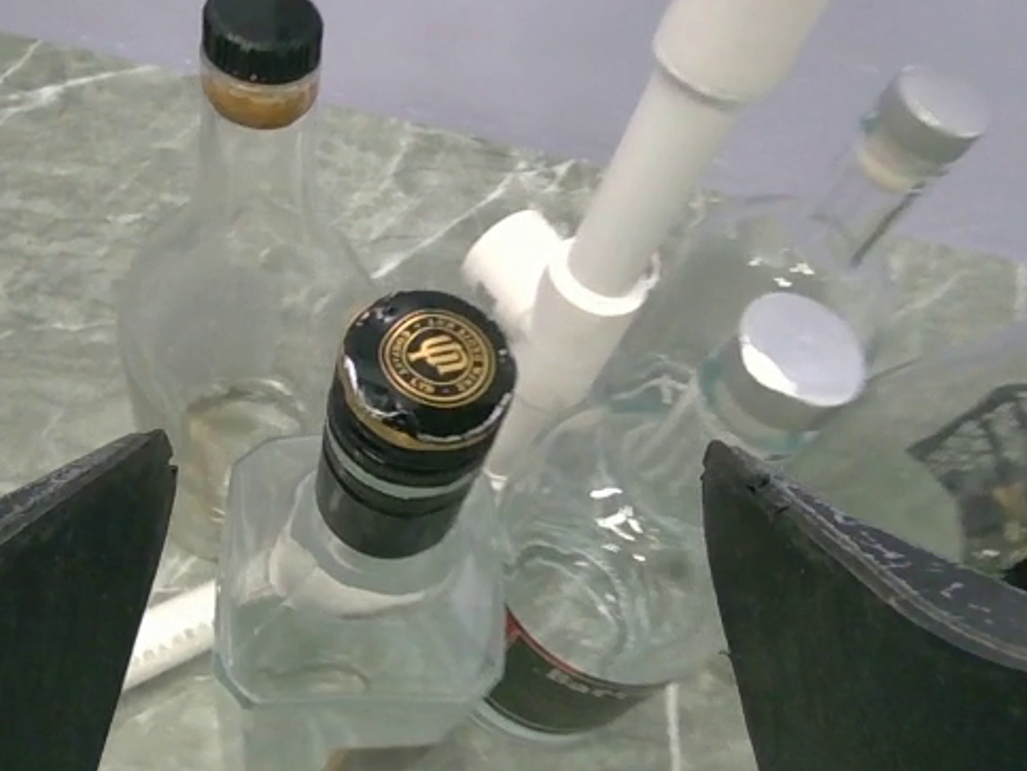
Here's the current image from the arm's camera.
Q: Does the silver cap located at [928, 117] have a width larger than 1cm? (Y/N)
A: Y.
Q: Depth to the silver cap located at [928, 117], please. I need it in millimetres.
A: 285mm.
